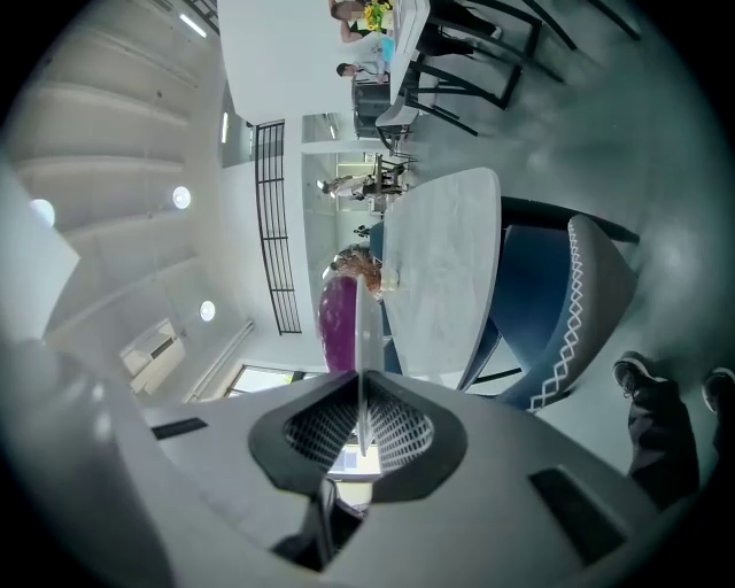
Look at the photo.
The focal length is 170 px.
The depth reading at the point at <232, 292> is 469 cm.
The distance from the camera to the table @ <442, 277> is 34 cm.
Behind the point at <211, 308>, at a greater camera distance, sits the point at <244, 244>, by 57 cm.
